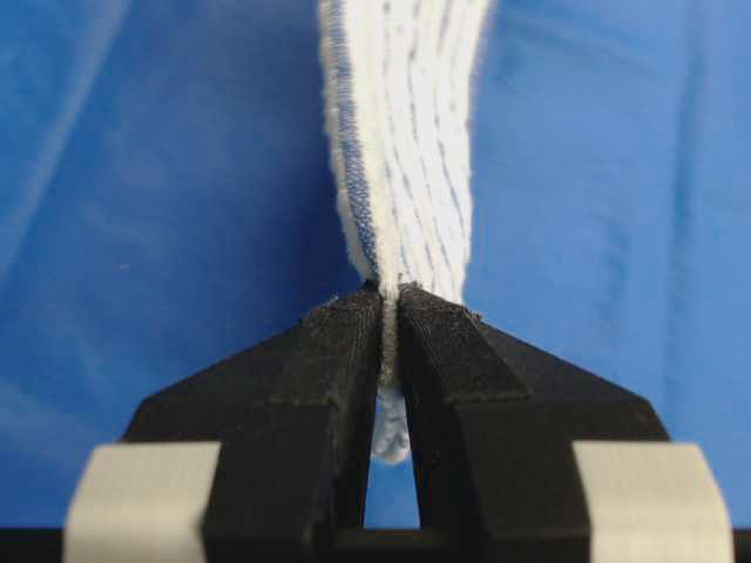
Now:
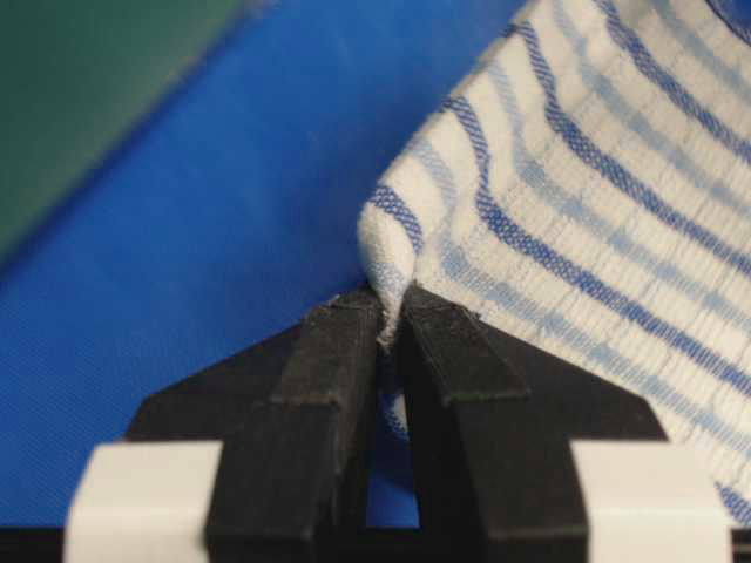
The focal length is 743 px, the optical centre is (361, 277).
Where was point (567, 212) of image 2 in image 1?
out of view
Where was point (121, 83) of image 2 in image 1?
out of view
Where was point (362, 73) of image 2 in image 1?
out of view
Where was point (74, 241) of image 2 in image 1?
out of view
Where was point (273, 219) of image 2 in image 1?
out of view
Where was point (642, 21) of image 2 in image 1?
out of view
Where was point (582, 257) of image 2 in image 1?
out of view
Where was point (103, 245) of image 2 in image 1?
out of view
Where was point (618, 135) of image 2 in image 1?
out of view
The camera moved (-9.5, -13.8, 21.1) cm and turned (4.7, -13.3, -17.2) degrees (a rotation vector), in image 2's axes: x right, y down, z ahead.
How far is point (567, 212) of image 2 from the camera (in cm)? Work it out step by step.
Match in image 1: out of view, so can't triangulate
Estimated depth ≈ 17.9 cm
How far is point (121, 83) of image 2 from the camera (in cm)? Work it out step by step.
Match in image 1: out of view, so can't triangulate
Estimated depth ≈ 18.4 cm
